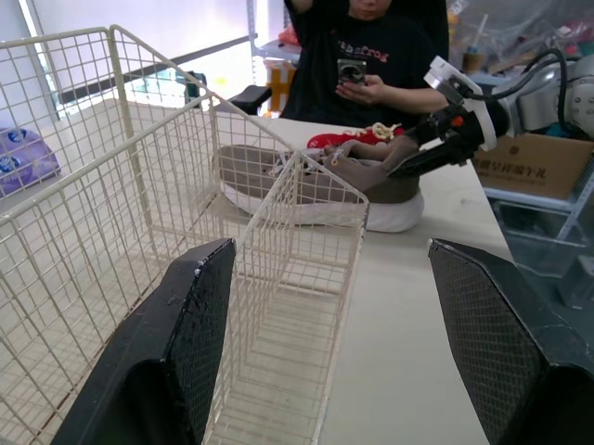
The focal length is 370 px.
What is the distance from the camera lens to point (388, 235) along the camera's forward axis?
17.84 inches

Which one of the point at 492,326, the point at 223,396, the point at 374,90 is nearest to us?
the point at 492,326

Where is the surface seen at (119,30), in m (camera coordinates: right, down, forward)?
(-0.137, -0.147, 0.277)

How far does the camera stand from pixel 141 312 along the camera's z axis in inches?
2.54

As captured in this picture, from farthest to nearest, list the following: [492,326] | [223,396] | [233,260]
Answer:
[223,396] > [233,260] > [492,326]

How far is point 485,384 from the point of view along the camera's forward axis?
0.072m

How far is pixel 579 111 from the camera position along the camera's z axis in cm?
36.1

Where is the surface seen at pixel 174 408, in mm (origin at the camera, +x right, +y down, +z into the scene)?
(-21, 32, 62)

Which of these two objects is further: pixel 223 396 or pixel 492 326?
pixel 223 396

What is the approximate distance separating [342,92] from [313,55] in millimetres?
151

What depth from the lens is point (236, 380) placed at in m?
0.284

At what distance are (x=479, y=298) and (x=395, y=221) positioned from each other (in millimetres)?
387

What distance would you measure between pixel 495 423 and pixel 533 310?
2.3 cm

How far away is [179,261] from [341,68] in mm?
1057

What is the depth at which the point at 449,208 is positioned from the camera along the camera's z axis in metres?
0.516

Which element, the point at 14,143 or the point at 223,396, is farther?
the point at 14,143

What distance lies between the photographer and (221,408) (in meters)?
0.265

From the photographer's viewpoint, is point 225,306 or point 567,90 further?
point 567,90

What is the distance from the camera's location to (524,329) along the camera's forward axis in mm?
60

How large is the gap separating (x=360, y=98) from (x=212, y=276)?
105.4 cm

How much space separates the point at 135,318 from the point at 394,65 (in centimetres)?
114.1

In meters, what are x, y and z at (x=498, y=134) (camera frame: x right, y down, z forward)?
(0.222, -0.096, 0.403)

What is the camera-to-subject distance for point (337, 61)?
1069 mm
